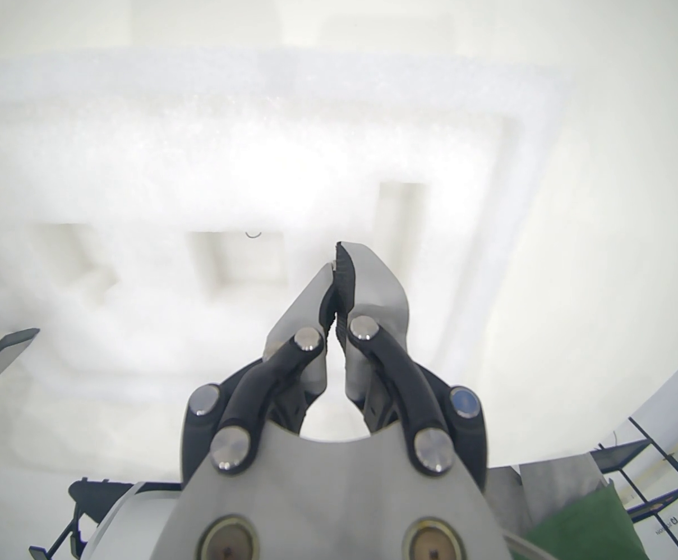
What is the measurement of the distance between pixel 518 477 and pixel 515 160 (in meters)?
0.928

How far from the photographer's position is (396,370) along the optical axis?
0.245 feet

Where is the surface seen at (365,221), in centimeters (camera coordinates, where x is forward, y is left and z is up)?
(15.6, -1.6, 3.5)

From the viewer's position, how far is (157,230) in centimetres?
14.8

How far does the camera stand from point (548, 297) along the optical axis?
232 mm

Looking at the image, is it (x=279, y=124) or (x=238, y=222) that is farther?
(x=238, y=222)

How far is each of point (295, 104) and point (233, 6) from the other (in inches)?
1.99

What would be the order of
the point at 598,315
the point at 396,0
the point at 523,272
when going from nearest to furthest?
1. the point at 396,0
2. the point at 523,272
3. the point at 598,315

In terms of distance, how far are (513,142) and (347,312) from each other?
0.136m

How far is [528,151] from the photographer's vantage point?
145 mm

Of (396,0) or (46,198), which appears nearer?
(396,0)

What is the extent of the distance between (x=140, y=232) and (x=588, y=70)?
10.62 inches

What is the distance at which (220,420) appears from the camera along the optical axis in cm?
6.5

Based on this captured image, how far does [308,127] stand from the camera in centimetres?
12.6

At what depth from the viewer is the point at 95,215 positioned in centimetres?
14.1

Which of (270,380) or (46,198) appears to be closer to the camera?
(270,380)

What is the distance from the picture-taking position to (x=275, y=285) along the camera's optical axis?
0.640 feet

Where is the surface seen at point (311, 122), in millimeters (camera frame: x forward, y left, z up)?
(125, 13, 76)

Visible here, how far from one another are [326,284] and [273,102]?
8.8 cm

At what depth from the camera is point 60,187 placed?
0.132 metres

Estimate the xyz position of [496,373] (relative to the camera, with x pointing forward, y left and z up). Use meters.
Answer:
(0.289, -0.170, -0.101)

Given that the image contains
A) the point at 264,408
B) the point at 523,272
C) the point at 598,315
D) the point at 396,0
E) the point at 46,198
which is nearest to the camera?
the point at 264,408

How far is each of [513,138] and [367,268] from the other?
0.390 feet
